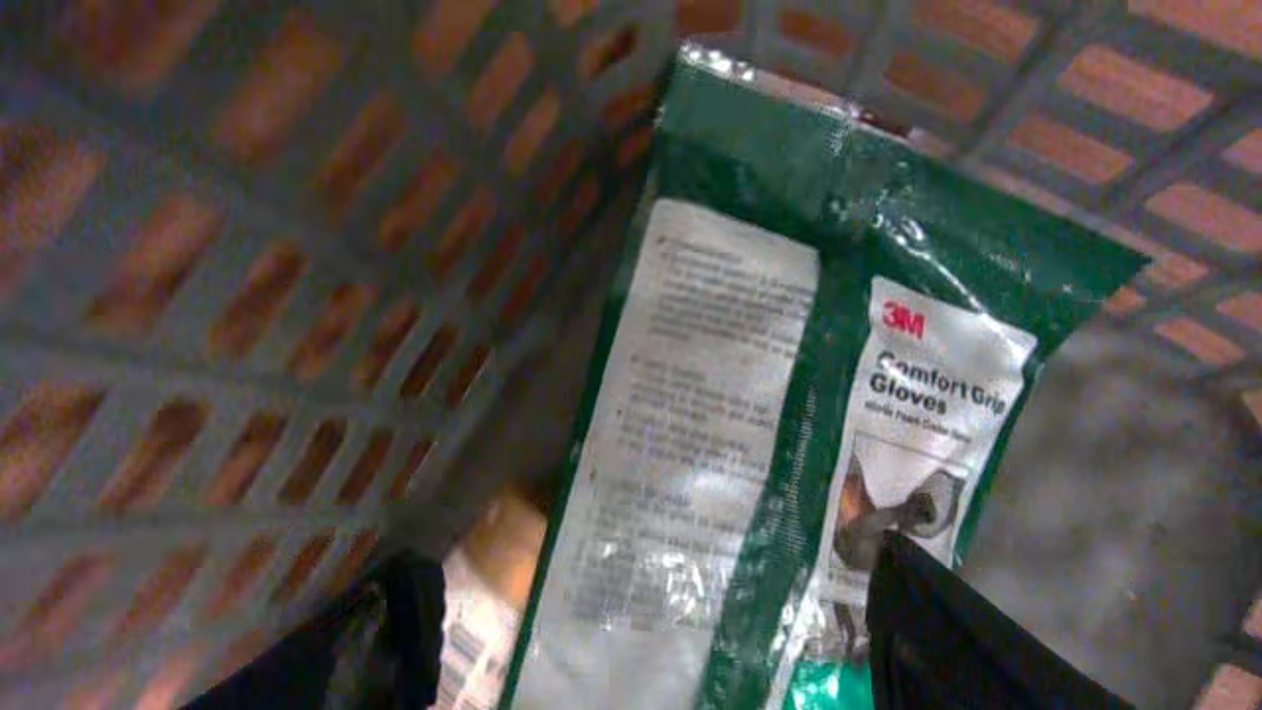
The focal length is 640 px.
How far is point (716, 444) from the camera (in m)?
0.182
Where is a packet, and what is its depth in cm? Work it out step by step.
Position in the image: (852, 296)
Opposite edges: (591, 374), (987, 486)
Span in the image = sqrt((987 - 591)^2 + (486 - 374)^2) = 412 px
Real span: about 12.7 cm
Distance = focal length * real span / span in the image = 640 * 12.7 / 412 = 19.7 cm
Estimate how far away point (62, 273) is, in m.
0.096
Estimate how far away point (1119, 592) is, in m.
0.200
